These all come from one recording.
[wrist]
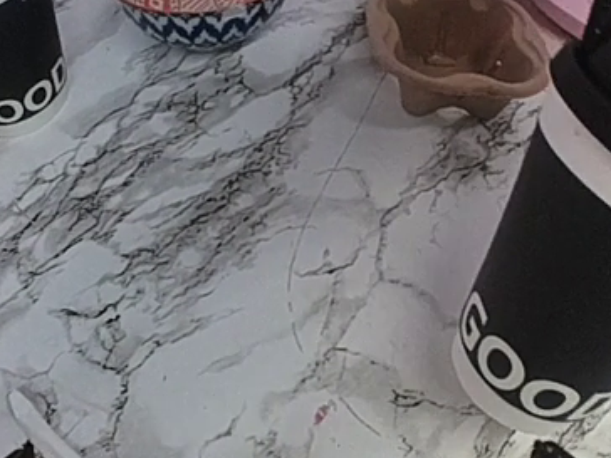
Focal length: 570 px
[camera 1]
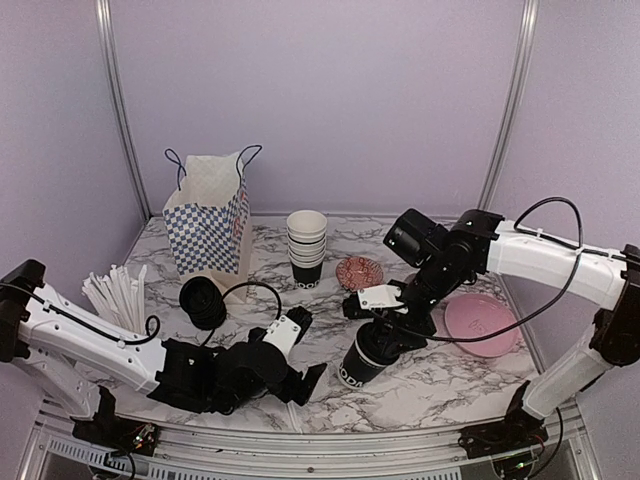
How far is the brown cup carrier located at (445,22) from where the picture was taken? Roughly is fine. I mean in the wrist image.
33 cm
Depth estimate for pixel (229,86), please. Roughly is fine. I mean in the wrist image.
33 cm
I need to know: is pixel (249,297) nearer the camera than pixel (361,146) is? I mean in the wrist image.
yes
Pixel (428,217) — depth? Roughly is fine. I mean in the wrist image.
28 cm
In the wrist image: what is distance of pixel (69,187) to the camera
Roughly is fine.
28 cm
